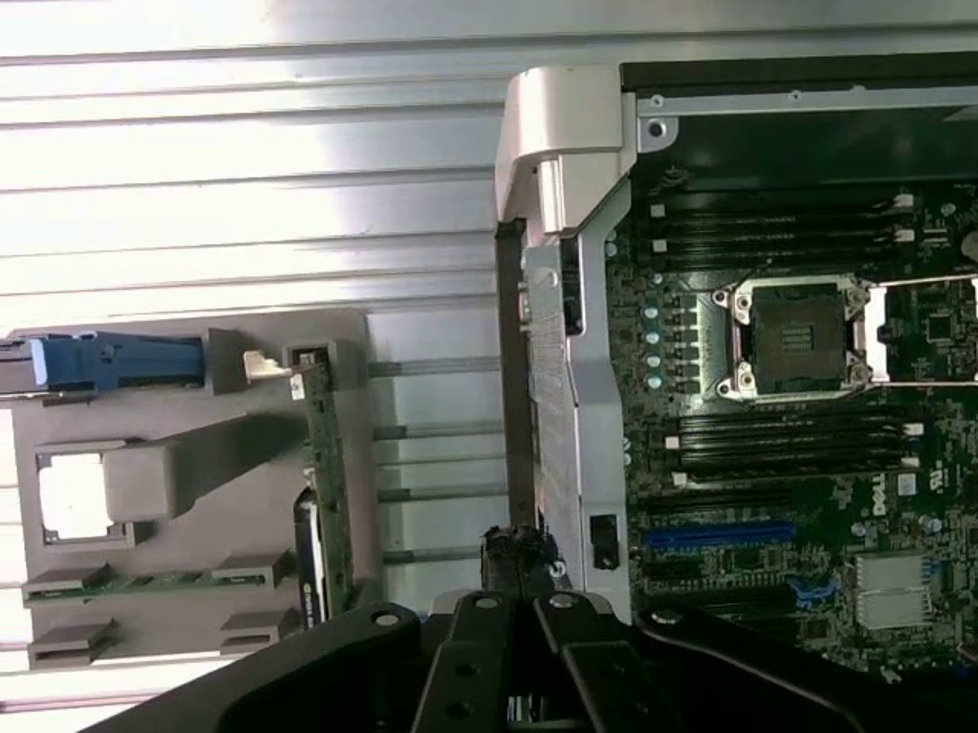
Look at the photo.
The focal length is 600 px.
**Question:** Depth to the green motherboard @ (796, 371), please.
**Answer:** 364 millimeters

